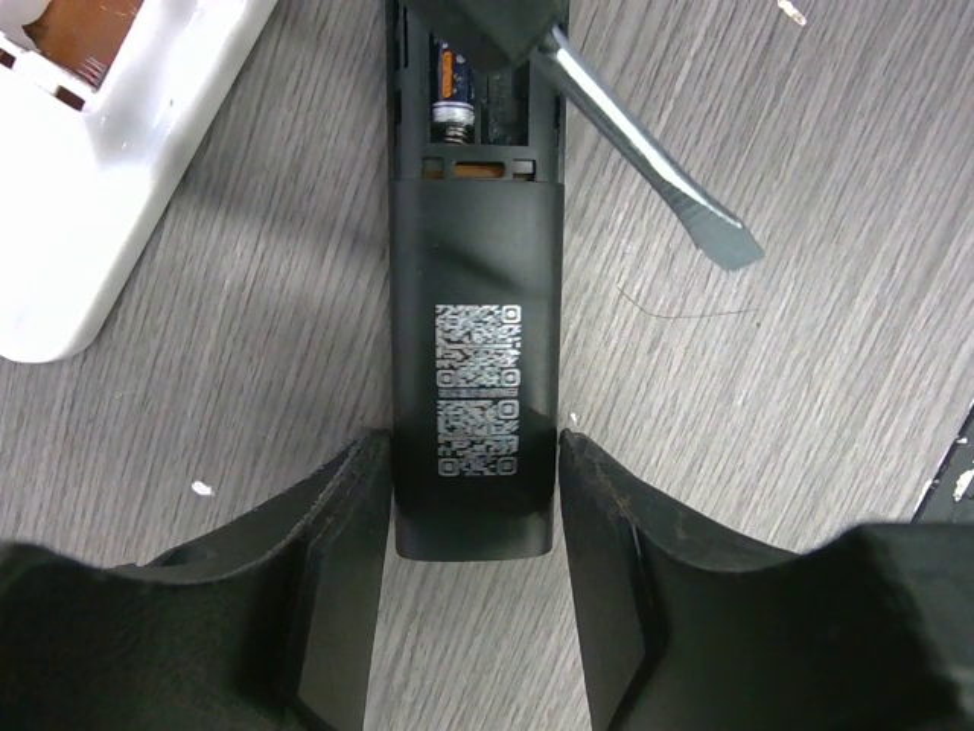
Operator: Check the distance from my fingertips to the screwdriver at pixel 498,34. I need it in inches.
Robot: That's about 4.2 inches.
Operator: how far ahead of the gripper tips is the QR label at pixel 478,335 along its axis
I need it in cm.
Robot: 0.9 centimetres from the fingertips.
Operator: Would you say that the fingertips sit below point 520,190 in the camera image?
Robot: Yes.
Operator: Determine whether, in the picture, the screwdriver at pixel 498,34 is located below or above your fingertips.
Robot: In the picture, the screwdriver at pixel 498,34 is above the fingertips.
